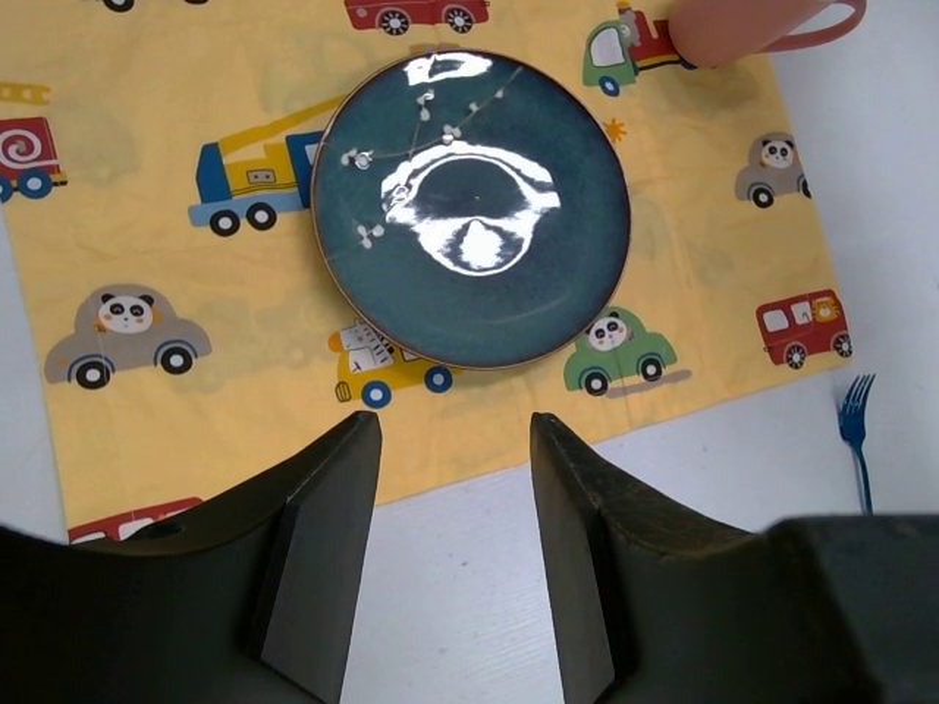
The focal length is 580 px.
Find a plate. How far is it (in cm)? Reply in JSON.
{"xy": [471, 198], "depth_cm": 39.4}
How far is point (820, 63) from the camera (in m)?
0.482
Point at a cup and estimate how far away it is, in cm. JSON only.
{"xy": [715, 33], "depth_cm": 41.5}
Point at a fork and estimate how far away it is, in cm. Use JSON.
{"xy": [853, 409], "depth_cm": 45.5}
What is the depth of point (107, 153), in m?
0.352
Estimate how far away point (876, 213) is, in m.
0.480
